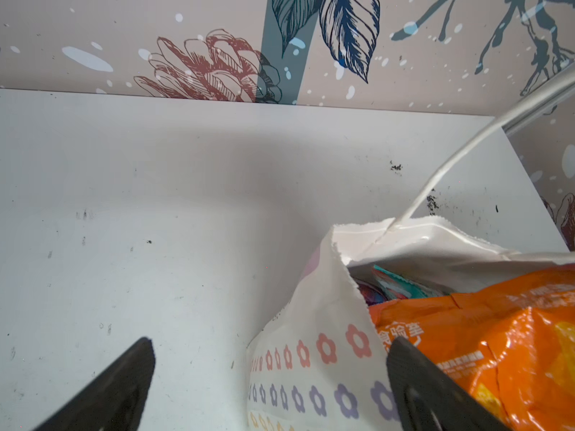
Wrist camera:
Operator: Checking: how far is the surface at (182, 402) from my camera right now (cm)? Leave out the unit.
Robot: 28.3
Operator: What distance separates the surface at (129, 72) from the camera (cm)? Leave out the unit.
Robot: 39.4
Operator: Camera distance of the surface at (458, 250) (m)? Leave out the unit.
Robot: 0.171
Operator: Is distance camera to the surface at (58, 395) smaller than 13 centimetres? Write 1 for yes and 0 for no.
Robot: 0
